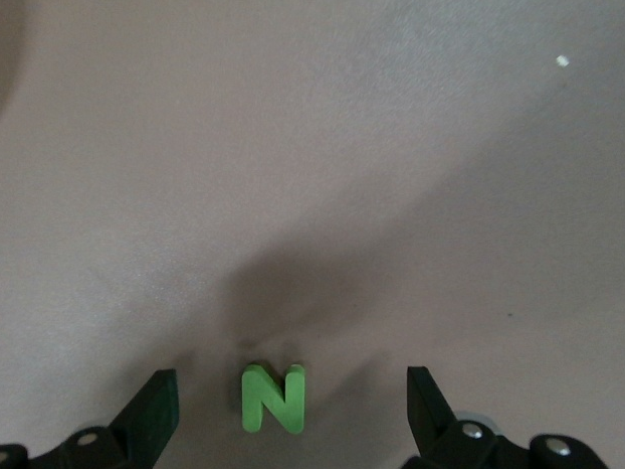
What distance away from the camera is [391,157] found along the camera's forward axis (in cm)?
17.3

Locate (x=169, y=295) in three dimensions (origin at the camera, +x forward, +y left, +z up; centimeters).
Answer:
(18.6, 6.8, -2.9)

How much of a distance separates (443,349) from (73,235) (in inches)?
7.23

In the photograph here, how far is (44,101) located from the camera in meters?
0.175

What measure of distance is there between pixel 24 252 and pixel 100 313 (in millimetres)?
46

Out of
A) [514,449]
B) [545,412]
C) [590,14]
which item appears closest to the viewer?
[514,449]

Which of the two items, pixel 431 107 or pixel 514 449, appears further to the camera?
pixel 431 107

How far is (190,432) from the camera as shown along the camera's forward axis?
0.643ft

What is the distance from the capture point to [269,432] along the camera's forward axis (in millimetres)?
194

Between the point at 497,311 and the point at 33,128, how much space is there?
0.230m

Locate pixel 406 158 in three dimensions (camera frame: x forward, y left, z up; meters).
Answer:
(0.173, -0.042, 0.034)

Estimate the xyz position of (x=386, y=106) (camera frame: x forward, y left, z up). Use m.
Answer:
(0.170, -0.032, 0.056)

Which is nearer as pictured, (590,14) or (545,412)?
(590,14)

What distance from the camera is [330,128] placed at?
6.77 inches

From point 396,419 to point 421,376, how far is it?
0.069m

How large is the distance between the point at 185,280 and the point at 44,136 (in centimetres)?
9.1

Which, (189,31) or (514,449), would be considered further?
(189,31)

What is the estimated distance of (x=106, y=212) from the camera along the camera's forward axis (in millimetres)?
182

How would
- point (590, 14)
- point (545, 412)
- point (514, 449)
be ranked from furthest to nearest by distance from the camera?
point (545, 412), point (590, 14), point (514, 449)

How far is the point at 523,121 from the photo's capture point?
0.168m

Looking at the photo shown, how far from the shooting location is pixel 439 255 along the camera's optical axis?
0.178 meters

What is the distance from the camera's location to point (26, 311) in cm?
19.0

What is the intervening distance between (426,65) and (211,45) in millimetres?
94
